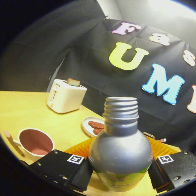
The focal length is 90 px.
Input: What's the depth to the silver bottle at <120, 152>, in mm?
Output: I'd estimate 59 mm.
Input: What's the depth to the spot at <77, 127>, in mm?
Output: I'd estimate 365 mm.
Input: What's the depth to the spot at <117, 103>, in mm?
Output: I'd estimate 74 mm.
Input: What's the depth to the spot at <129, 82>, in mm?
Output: I'd estimate 636 mm.
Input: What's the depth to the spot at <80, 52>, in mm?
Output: I'd estimate 817 mm.
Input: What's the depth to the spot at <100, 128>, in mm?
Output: I'd estimate 366 mm.
